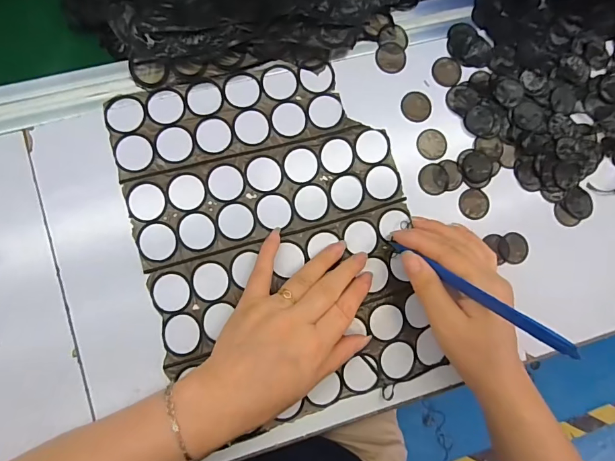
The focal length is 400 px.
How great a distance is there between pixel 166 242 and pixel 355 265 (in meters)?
0.16

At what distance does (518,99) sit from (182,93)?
0.994 feet

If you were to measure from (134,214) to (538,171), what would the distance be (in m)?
0.36

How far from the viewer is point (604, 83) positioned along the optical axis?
1.299 feet

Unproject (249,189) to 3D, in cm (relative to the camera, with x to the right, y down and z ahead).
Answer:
(-4.9, -3.4, 33.7)

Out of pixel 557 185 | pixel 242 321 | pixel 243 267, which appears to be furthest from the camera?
pixel 557 185

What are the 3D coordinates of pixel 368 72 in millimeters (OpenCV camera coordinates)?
(54, -142, 362)

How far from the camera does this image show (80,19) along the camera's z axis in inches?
12.75

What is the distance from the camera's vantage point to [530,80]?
38.0 centimetres

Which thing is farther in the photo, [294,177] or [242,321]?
[294,177]

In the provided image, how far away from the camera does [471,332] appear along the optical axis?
0.29 m

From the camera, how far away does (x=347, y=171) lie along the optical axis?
1.154 feet

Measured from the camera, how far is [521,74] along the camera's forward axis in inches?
14.97

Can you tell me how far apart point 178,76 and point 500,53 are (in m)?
0.29

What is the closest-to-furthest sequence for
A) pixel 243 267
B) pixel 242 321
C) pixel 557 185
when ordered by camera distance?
pixel 242 321 → pixel 243 267 → pixel 557 185

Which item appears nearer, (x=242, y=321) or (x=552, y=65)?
(x=242, y=321)

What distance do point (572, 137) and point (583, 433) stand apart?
1.11 m

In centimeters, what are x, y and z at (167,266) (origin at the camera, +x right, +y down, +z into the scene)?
(-11.4, 2.9, 32.1)

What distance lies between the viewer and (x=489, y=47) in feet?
1.25

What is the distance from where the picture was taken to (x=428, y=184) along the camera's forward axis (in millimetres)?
362

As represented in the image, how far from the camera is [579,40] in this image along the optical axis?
394 millimetres

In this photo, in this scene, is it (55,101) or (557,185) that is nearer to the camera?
(55,101)

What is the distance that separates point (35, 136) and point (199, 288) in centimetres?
18.1
